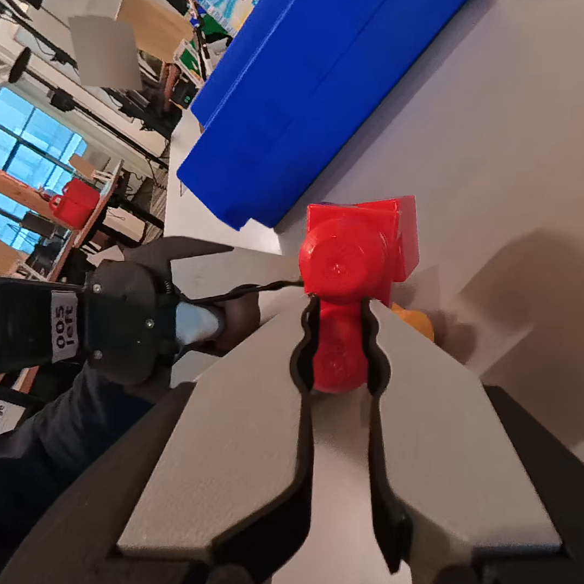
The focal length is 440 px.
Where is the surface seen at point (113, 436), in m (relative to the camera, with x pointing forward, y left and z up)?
(0.403, 0.158, -0.133)

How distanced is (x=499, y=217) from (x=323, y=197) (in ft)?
0.669

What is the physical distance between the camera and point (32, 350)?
0.228 meters

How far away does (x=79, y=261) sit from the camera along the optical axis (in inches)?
133.36

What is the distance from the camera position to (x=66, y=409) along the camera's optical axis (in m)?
0.424

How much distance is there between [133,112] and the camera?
2221 millimetres

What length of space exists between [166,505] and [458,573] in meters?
0.045

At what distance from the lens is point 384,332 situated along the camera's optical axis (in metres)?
0.111

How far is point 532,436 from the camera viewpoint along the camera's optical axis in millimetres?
75

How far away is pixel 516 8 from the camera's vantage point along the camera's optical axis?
0.977ft

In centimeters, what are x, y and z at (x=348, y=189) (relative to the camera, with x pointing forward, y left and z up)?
(36.4, -4.8, 8.0)

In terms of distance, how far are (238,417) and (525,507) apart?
53 mm

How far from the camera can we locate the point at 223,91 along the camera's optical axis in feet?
1.864

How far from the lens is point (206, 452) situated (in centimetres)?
7.8

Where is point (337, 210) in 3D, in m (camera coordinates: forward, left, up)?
(0.150, -0.016, 0.026)
